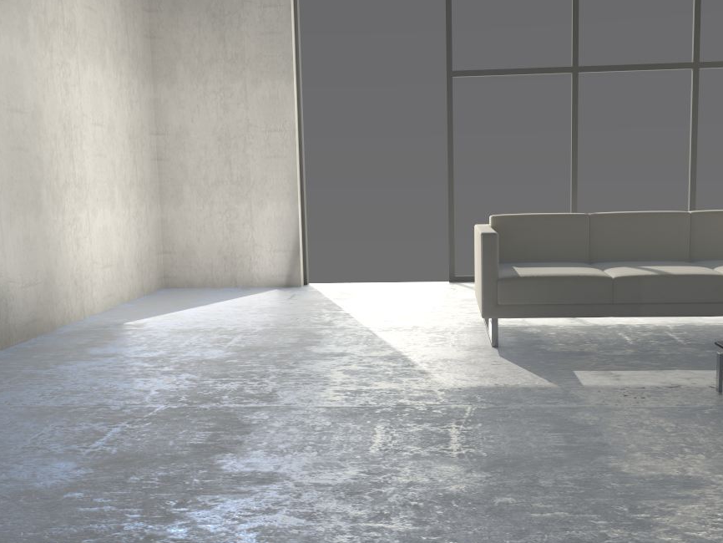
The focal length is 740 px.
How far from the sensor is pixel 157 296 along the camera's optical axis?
19.6 feet

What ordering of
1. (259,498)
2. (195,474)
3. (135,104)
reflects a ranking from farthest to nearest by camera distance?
(135,104) → (195,474) → (259,498)

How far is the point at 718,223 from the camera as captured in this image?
4162mm

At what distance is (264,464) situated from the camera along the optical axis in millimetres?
2290

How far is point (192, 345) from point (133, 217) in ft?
6.95

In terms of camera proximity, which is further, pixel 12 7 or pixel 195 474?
pixel 12 7

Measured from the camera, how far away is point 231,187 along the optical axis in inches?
247

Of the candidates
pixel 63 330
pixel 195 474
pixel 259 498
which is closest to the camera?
pixel 259 498

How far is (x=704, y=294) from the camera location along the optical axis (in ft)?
11.9

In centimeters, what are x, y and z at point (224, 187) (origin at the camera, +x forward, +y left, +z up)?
(627, 115, 71)

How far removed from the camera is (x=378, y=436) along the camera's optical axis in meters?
2.51

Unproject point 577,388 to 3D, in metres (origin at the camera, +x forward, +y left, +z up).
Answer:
(3.00, -0.88, -0.48)

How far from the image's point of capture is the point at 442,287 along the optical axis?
6.01m

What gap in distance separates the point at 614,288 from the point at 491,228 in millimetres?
762

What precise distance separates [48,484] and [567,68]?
16.9 ft

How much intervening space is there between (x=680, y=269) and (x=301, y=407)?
2.14 metres

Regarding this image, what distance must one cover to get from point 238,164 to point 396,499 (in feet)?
15.2

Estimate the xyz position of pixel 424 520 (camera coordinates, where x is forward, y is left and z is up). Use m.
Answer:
(1.88, -0.16, -0.63)

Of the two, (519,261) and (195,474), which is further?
(519,261)

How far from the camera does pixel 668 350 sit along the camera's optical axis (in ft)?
11.9

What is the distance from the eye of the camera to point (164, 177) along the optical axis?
632cm

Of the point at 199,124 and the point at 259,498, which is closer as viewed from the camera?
the point at 259,498

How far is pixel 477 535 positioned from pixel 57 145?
3916 mm
